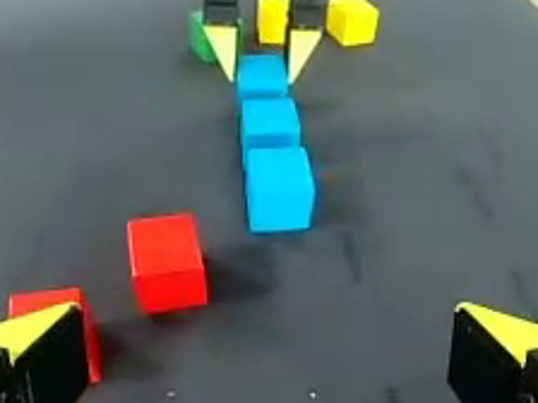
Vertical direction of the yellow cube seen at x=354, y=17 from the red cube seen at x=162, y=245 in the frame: up
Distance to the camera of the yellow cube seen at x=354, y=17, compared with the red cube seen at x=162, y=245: farther.
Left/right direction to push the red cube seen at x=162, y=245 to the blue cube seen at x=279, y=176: right.
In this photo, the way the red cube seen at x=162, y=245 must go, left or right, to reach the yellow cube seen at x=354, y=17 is right.
